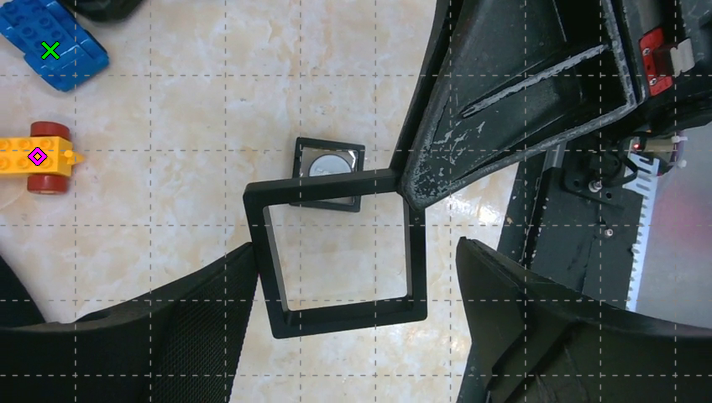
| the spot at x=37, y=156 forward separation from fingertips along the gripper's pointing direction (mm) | 146 |
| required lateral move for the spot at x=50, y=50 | left |
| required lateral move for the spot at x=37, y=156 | left |
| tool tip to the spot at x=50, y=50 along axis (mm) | 224 |
